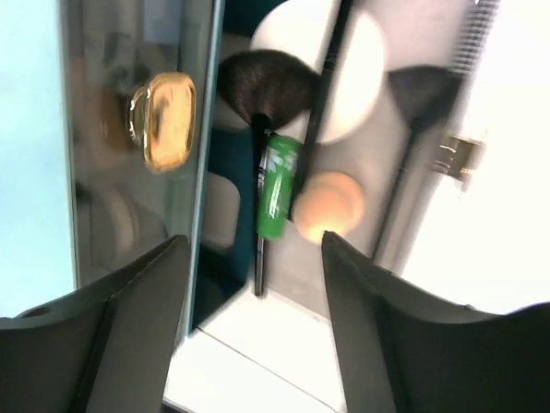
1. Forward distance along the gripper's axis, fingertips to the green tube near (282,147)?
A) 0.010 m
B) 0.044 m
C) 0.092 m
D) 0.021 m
C) 0.092 m
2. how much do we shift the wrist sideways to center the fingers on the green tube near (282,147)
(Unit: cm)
right: 1.5 cm
